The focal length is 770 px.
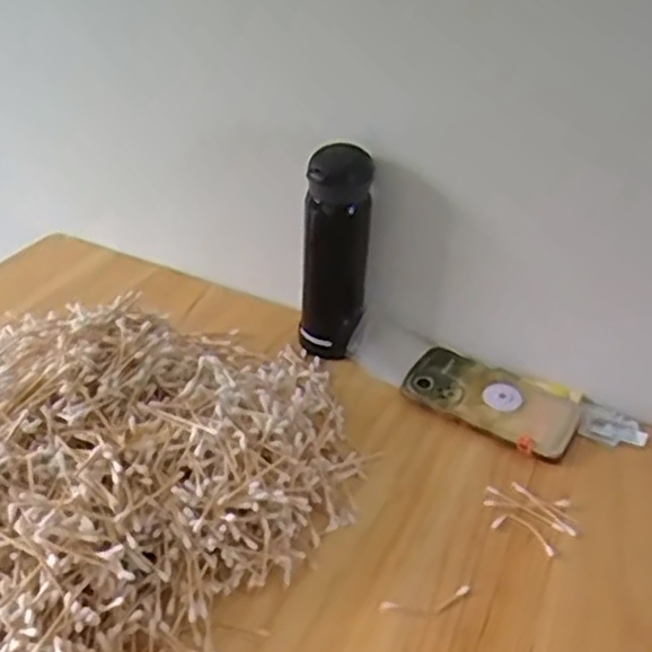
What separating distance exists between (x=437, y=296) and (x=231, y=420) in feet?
0.945

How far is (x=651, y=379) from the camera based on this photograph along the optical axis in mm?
739

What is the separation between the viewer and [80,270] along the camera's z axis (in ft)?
3.099

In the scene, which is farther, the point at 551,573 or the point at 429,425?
the point at 429,425

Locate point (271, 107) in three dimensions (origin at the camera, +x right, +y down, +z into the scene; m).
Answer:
(-0.056, -0.222, 0.792)

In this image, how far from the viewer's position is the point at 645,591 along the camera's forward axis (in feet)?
1.986

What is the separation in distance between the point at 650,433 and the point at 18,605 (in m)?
0.586

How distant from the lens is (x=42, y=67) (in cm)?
94.7

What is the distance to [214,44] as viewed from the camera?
0.797 meters

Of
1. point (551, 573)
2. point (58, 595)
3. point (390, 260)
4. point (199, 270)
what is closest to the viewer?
point (58, 595)

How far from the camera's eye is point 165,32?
2.756 feet

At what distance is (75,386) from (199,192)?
416mm

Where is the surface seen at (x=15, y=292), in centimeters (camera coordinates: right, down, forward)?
(-36.5, -3.9, 90.5)

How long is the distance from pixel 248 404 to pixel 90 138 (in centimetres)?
50.1

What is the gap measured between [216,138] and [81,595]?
1.762 ft

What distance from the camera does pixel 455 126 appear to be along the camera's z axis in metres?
0.609

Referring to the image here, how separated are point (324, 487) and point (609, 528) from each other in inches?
9.65

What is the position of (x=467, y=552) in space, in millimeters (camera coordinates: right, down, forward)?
(114, 182, 618)

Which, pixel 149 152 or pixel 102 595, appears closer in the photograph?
pixel 102 595

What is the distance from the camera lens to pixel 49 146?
1016 mm

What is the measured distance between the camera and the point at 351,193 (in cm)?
73.3

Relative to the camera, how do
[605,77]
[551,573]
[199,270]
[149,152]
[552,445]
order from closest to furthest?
[605,77], [551,573], [552,445], [149,152], [199,270]

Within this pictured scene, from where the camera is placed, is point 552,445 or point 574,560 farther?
point 552,445
